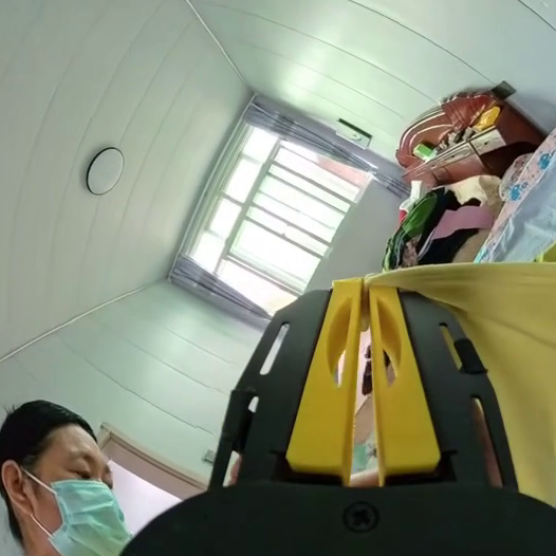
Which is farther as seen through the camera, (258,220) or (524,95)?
(258,220)

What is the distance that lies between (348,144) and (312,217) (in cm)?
107.2

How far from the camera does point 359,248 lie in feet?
12.33

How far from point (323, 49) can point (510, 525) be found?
2527 mm

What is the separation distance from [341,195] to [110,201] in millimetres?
2739

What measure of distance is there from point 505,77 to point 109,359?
12.248ft

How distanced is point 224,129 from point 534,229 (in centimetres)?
384.0

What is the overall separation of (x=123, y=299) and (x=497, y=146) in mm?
4044

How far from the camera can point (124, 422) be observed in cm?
226.0

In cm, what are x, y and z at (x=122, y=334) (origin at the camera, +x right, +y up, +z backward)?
(-174.0, -57.4, -309.2)

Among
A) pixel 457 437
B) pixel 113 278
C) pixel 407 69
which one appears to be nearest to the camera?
pixel 457 437

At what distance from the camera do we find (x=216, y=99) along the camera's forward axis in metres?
3.19

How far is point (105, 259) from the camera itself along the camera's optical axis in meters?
3.00

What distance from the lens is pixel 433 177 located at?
7.825 feet

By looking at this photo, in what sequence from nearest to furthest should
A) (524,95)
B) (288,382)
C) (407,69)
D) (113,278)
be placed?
(288,382), (524,95), (407,69), (113,278)

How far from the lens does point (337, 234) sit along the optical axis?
383.0 centimetres

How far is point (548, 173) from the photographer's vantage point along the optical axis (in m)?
0.65

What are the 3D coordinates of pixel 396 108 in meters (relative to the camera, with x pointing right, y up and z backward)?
(0.882, 1.416, -2.068)

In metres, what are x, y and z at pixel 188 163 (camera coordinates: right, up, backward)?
(-1.132, 1.359, -3.478)

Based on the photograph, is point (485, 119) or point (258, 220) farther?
point (258, 220)

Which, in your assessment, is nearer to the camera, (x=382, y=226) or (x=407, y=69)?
(x=407, y=69)

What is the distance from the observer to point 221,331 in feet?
12.49

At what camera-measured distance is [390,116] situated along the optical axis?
90.18 inches
